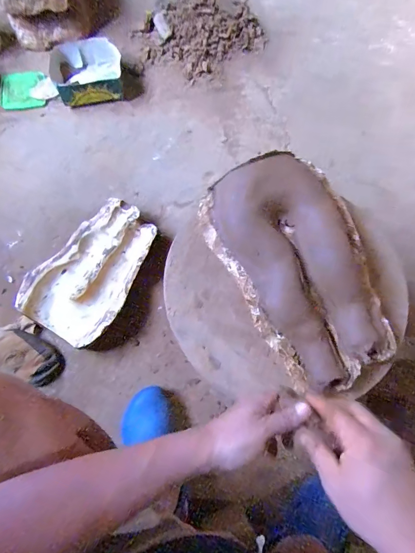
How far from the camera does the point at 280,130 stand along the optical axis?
1003 millimetres

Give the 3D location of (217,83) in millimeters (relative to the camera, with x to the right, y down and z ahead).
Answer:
(32, -618, 1032)

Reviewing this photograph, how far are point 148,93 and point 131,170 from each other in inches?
10.48

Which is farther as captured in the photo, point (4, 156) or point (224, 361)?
point (4, 156)

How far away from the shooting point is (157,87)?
1007 mm

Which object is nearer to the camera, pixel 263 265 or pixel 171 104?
pixel 263 265

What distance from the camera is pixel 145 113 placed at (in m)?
1.00

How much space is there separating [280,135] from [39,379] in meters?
0.93

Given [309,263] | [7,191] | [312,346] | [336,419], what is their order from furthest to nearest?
1. [7,191]
2. [309,263]
3. [312,346]
4. [336,419]

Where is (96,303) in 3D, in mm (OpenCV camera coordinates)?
(-266, 64, 772)

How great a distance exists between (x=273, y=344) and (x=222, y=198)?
23.2 centimetres

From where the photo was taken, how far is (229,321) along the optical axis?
0.52 m

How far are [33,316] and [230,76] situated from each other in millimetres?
924

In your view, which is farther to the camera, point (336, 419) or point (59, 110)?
point (59, 110)

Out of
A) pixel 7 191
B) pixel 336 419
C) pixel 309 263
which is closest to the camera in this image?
pixel 336 419

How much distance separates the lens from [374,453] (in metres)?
0.29

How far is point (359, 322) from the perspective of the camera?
0.48 m

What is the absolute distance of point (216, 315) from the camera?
0.53 meters

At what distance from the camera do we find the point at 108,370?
2.518 ft

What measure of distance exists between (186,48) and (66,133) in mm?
463

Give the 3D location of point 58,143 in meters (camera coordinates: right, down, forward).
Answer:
(-0.453, -0.404, 0.982)

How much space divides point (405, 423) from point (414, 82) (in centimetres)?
125.5

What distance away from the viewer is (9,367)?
703mm
